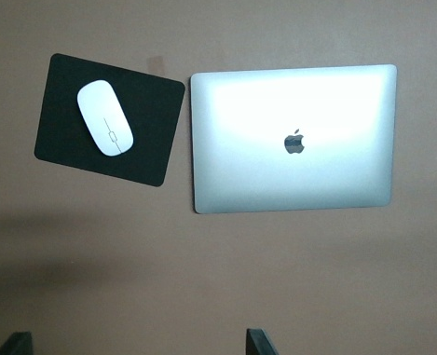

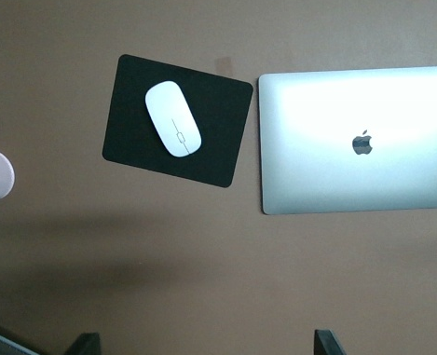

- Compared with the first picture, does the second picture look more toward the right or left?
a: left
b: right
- a
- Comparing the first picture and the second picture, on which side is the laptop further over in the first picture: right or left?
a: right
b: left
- b
